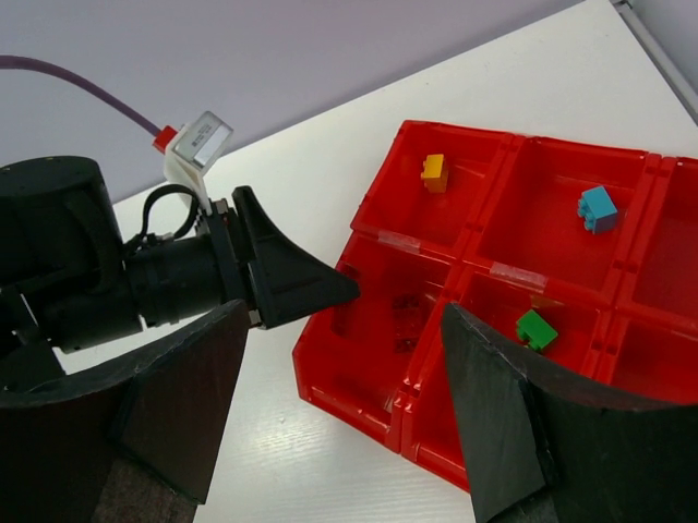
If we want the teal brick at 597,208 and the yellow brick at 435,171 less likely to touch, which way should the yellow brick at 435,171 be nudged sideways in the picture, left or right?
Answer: left
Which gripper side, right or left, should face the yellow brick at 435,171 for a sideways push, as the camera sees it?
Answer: right
